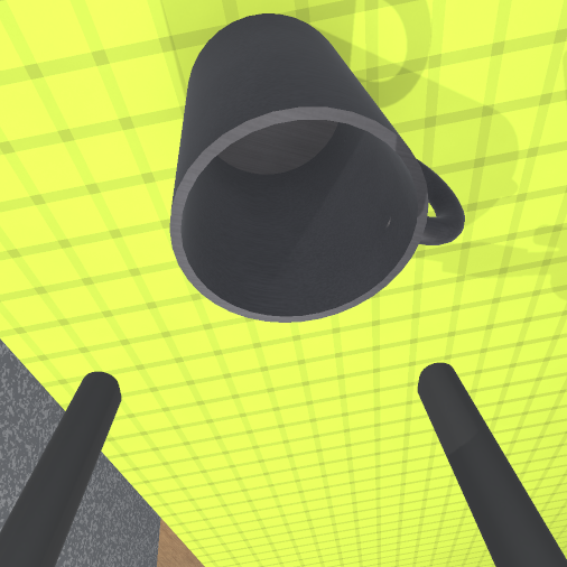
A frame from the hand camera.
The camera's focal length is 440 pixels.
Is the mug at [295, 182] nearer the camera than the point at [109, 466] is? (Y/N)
Y
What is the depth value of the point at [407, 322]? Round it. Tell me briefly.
About 32 centimeters.
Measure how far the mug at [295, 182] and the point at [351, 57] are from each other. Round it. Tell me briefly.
Just about 6 centimeters.
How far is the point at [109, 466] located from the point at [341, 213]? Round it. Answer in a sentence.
They're about 105 centimeters apart.
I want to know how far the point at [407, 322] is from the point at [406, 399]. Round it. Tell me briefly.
10 centimeters
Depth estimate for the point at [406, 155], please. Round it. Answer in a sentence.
It's roughly 11 centimeters from the lens.
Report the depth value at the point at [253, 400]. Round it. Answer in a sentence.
I'd say 36 centimeters.
